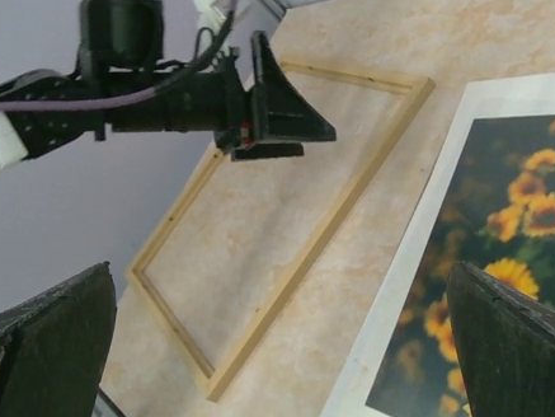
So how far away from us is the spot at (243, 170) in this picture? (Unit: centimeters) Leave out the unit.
82.1
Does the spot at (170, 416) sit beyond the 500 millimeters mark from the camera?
Yes
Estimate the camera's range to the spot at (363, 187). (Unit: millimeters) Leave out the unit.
625
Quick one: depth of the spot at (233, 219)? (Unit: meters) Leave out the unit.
0.773
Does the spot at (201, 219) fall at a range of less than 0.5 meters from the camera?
No
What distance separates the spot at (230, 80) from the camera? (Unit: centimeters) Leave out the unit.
50.4
